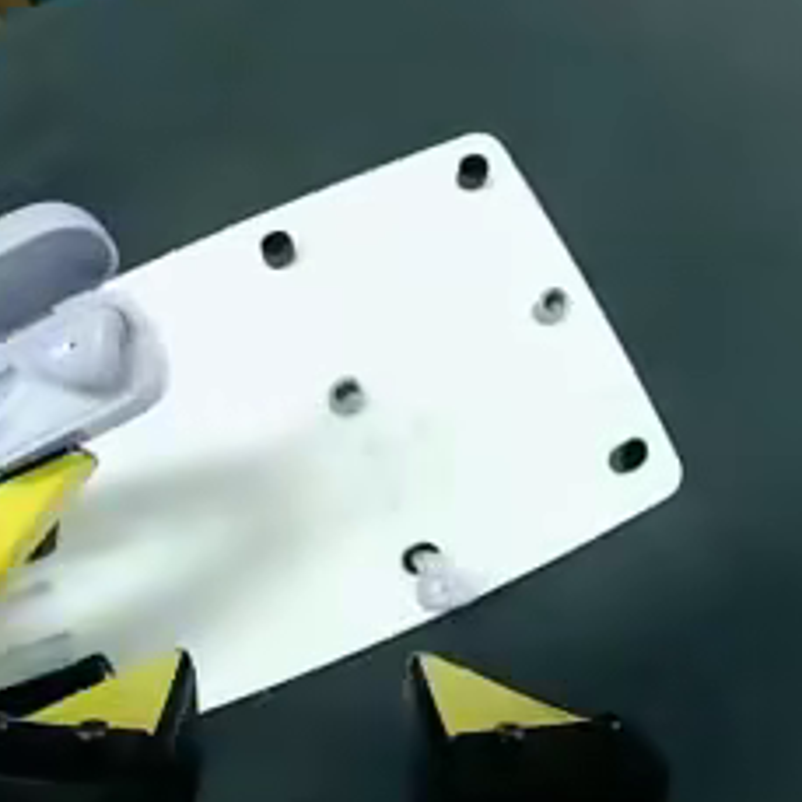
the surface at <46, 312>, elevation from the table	5 inches
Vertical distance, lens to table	10 inches
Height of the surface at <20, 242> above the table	6 inches
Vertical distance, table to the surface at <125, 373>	5 inches
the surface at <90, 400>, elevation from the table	5 inches
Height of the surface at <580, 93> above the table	0 inches
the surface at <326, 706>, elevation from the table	0 inches
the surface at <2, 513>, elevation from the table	5 inches
